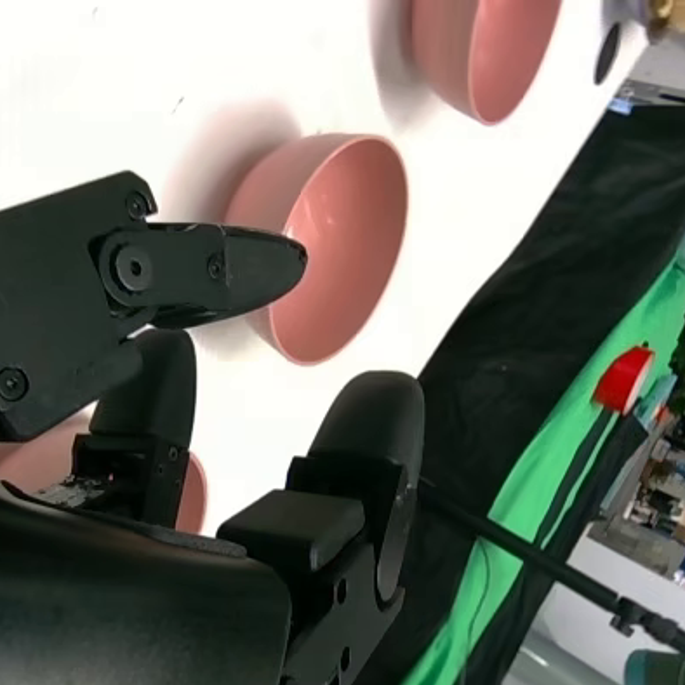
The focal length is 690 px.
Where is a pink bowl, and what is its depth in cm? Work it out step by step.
Position in the image: (332, 190)
Endpoints: (299, 139), (354, 337)
Span in pixels = sqrt((354 - 299)^2 + (337 - 139)^2) = 205 px
Physical span: about 10.9 cm
Depth = focal length * physical span / span in pixels = 690 * 10.9 / 205 = 36.7 cm
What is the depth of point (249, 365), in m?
0.42
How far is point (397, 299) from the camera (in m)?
0.56
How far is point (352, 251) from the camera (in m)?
0.39
